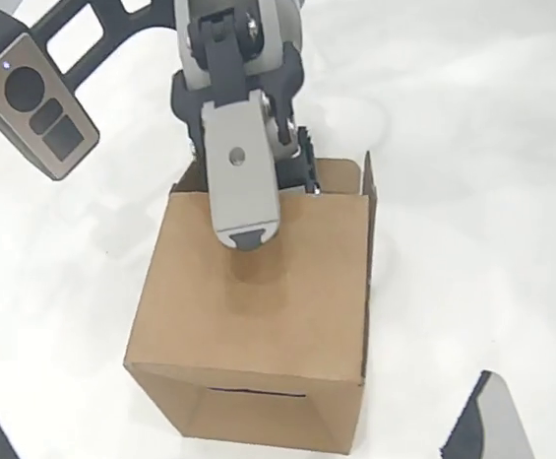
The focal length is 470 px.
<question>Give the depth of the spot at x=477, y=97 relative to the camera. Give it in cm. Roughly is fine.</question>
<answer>36 centimeters</answer>
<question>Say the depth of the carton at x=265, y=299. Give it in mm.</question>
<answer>171 millimeters</answer>
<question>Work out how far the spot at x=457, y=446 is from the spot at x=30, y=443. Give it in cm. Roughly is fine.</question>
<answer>21 centimeters</answer>
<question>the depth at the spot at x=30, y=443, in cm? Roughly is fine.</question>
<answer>21 centimeters</answer>
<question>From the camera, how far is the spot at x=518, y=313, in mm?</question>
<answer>243 millimeters</answer>
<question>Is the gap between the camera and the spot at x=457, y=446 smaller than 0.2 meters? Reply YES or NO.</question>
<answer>YES</answer>
